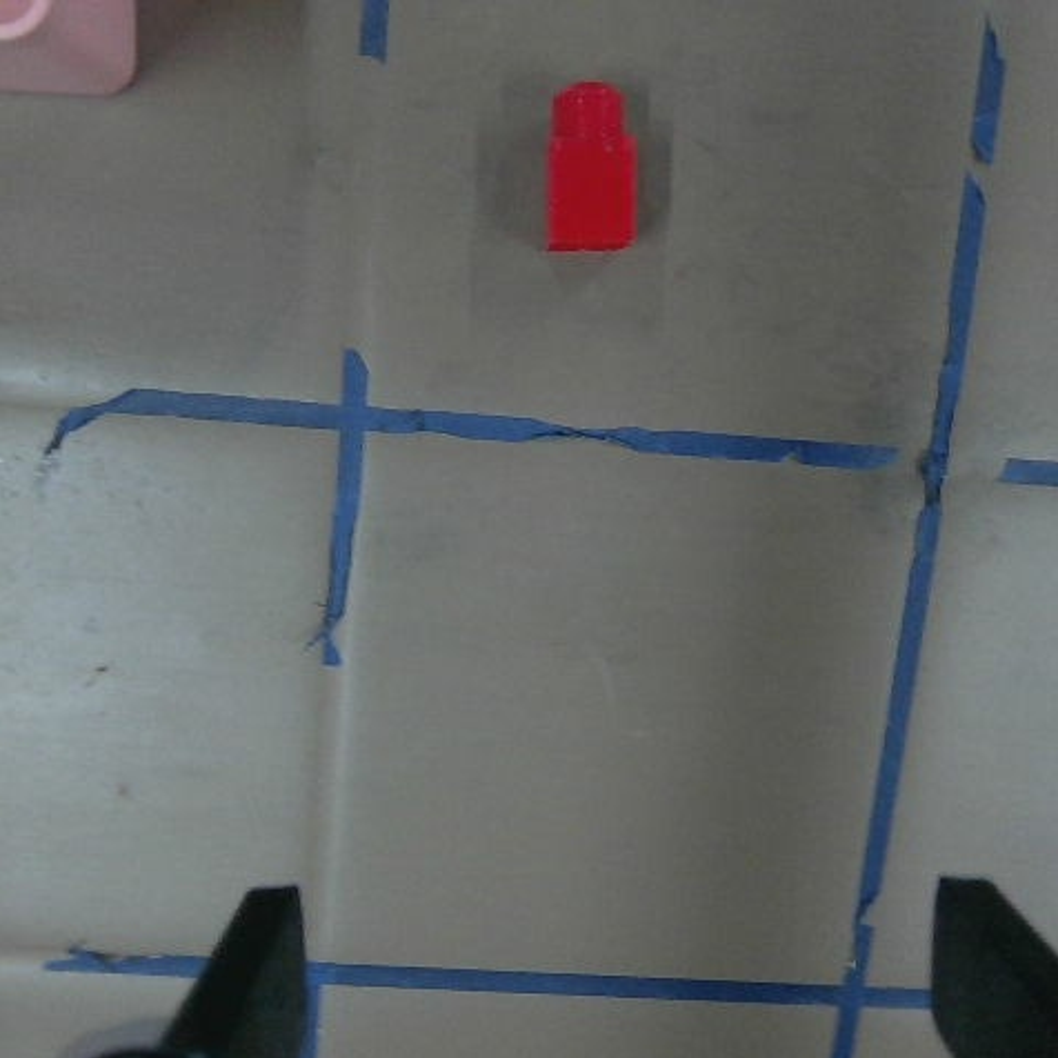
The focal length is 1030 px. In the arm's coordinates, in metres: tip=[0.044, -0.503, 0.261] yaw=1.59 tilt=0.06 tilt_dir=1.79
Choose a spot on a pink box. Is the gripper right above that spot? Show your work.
Pink box: pixel (34, 45)
Spot straight below the gripper: (531, 609)
Offset right in the image ~ -0.144 m
Offset up in the image ~ 0.189 m
Image right, in the arm's axes = (cos(yaw), sin(yaw)) = (cos(1.59), sin(1.59)) = (-0.019, 1.000)
Image up, in the arm's axes = (-sin(yaw), cos(yaw)) = (-1.000, -0.019)
Move = offset right * image right + offset up * image up = -0.144 * (-0.019, 1.000) + 0.189 * (-1.000, -0.019) = (-0.186, -0.148) m
New position = tip + move = (0.044, -0.503) + (-0.186, -0.148) = (-0.142, -0.651) m
Distance to move = sqrt((-0.186)**2 + (-0.148)**2) = 0.238 m
Lined up (within 0.02 m)? 0.238 >= 0.02, so no
